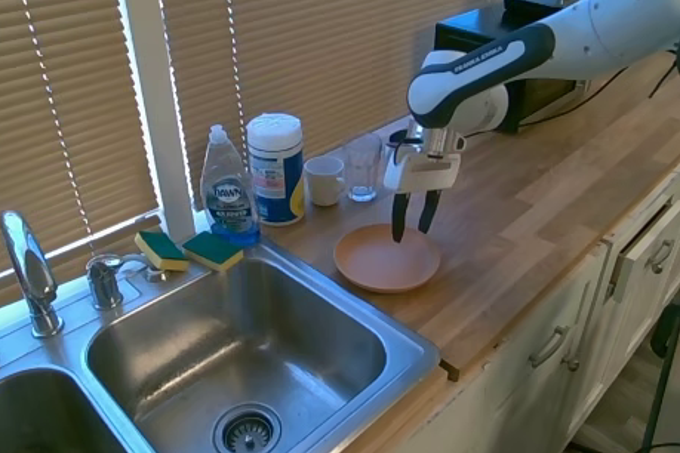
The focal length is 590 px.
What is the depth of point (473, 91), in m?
0.87
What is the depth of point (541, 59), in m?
0.80
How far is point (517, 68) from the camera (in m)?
0.82
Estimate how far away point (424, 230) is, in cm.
115.7
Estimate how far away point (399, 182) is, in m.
1.02
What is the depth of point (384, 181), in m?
1.04
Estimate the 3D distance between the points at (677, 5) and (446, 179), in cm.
51.7
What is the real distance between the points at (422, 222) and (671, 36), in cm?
55.1
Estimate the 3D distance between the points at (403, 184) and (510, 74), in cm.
28.3
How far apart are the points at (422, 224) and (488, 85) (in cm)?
37.9
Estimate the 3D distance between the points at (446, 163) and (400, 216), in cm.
14.6
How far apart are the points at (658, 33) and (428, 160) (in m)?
0.43
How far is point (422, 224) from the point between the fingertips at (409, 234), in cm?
4.4
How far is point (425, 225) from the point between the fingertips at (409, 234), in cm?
4.4
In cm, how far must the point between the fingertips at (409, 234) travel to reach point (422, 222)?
4.5
